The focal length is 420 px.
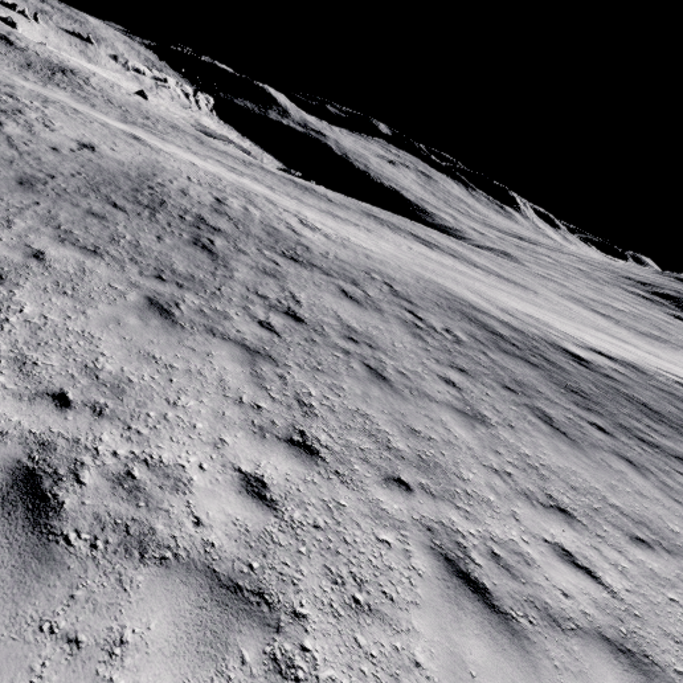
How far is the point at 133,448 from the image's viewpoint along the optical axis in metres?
4.22

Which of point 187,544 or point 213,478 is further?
point 213,478

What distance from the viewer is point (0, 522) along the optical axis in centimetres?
307

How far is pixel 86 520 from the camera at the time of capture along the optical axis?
3.35 metres

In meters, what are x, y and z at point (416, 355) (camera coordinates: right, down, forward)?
(1.70, 0.31, 9.88)

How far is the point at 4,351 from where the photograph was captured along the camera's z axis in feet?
15.3

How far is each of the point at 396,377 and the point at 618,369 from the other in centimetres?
1256

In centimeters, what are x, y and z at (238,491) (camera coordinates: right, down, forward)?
(-105, 152, 429)

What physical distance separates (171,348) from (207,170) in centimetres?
2009

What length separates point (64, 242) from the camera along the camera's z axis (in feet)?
25.3

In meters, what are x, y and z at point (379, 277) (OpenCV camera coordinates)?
(1.31, -2.30, 15.03)

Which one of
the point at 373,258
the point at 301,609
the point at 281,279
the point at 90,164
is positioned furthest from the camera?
the point at 373,258

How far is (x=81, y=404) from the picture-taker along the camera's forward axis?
446cm

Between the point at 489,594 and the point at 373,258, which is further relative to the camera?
the point at 373,258

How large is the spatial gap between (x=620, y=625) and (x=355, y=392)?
428 cm

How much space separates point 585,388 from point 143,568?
12910 millimetres

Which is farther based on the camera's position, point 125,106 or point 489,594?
point 125,106

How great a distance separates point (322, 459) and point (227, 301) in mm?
4325

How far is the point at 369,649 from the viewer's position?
3410 mm

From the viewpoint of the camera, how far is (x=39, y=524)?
10.4ft

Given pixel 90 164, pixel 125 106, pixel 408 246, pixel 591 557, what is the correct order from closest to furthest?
pixel 591 557
pixel 90 164
pixel 408 246
pixel 125 106

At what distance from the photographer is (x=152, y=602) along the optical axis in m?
3.02

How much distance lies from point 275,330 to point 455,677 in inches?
230
